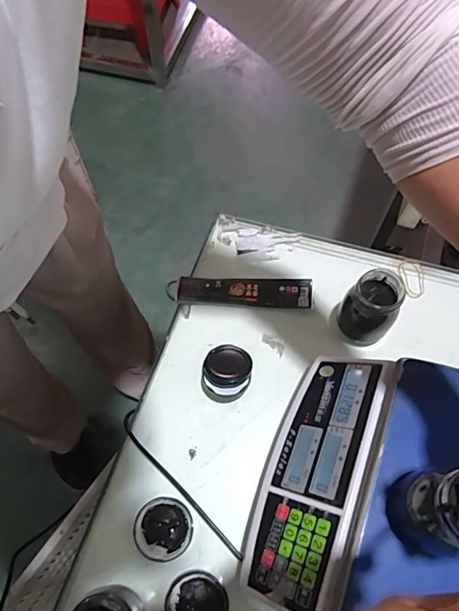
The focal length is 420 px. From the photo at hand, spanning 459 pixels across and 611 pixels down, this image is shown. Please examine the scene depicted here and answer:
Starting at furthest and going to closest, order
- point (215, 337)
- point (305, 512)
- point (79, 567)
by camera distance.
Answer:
point (215, 337)
point (79, 567)
point (305, 512)

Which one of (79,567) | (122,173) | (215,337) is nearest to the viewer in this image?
(79,567)

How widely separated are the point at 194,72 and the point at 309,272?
4.906 ft

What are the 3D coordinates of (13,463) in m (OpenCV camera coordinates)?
(-0.585, 0.429, 1.097)

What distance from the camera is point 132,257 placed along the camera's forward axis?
1.323 m

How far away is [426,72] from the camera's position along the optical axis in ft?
0.733

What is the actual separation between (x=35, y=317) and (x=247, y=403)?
814mm

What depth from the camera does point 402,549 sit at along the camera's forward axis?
1.094 ft

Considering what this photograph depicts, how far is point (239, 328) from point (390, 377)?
21.1 centimetres

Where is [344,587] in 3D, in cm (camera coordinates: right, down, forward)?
(9.5, 23.3, 32.5)

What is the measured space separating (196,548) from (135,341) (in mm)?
545

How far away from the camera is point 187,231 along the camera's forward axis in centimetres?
143.3

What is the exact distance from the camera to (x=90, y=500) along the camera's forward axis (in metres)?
0.760

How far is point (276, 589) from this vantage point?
36.1 cm

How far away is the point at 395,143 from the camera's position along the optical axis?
0.249m

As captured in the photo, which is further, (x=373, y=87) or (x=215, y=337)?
(x=215, y=337)

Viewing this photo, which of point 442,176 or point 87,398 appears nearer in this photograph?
point 442,176

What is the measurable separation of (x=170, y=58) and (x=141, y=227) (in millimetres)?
791

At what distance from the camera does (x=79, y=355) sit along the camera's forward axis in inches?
44.47

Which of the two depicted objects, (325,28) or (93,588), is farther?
(93,588)

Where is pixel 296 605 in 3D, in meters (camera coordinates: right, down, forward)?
(0.058, 0.264, 0.344)

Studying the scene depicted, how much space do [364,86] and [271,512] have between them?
37.4 centimetres

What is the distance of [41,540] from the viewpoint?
2.423ft
